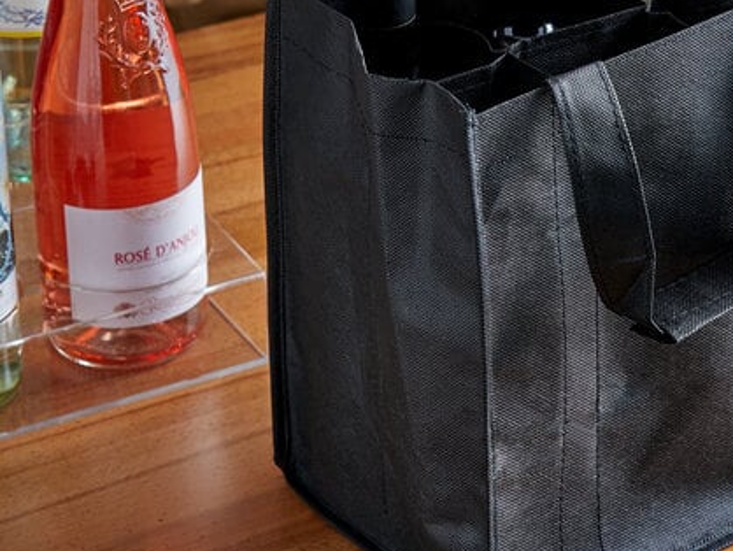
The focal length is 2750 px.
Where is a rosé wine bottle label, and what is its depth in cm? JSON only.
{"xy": [137, 258], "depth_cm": 128.3}
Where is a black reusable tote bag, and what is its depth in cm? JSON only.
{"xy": [586, 276], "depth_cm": 115.5}
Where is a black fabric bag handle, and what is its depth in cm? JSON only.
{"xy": [626, 197], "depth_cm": 112.5}
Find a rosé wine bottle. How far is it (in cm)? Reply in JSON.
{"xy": [111, 113], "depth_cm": 131.4}
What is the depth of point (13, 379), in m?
1.309
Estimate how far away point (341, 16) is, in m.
1.139
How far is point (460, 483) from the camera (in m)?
1.167
